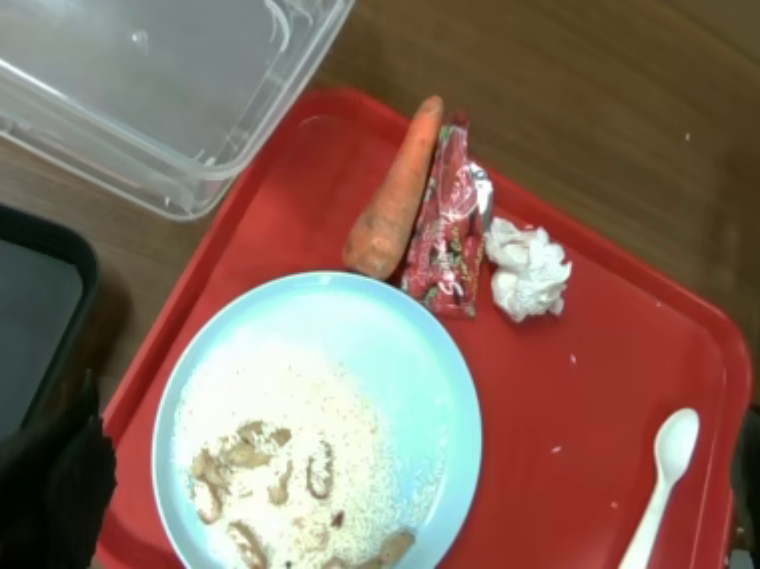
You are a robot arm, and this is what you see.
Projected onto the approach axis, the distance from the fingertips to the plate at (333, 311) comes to 25.2 centimetres.
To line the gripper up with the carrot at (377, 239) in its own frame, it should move 2.6 centimetres left and 11.2 centimetres down.
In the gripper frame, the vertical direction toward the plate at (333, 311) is down.
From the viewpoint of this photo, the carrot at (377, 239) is 38.5 centimetres away.
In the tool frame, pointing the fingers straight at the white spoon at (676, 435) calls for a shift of 18.0 centimetres right and 27.4 centimetres down.
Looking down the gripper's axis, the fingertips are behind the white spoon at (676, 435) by 27.3 centimetres.
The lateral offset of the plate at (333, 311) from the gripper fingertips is 5.3 centimetres left.
